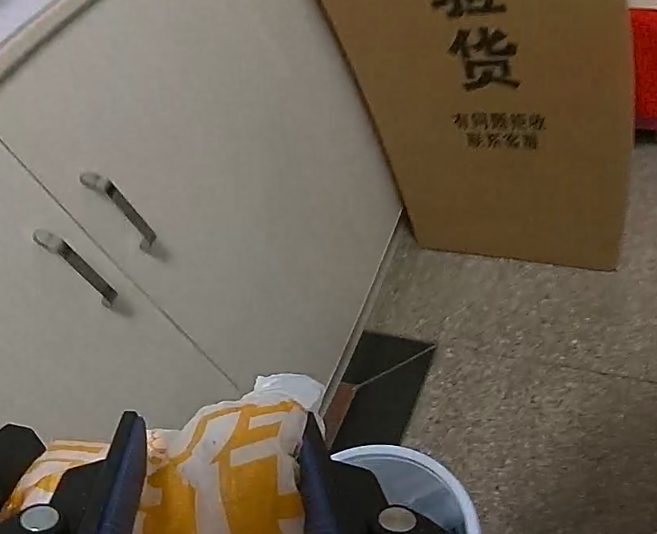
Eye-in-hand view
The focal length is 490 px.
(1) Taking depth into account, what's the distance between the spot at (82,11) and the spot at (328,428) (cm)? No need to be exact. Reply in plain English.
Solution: Around 75 cm.
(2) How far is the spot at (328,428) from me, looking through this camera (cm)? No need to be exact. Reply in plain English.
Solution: Close to 85 cm.
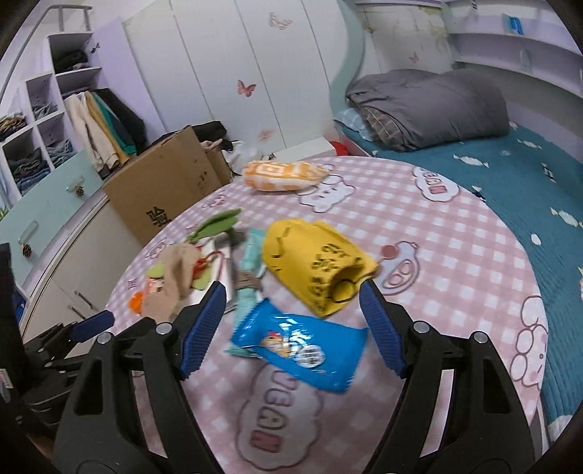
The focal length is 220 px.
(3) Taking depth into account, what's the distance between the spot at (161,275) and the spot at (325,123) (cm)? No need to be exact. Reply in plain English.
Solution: Around 146 cm.
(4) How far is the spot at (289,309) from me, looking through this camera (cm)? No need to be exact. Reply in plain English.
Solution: Close to 18 cm.
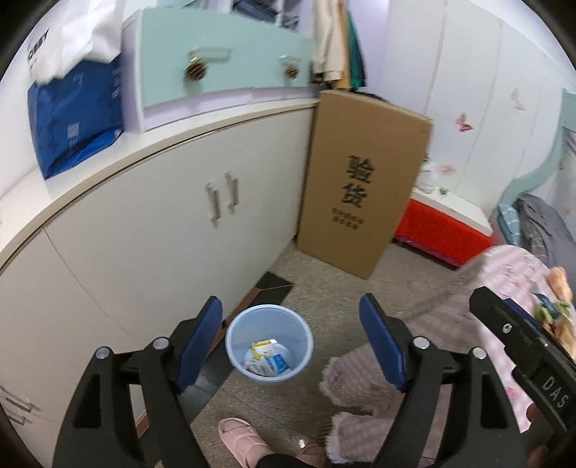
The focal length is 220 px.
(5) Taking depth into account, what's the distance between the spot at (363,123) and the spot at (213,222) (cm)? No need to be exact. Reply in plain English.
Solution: Around 61 cm.
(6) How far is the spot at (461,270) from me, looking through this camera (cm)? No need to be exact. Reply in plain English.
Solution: Close to 34 cm.
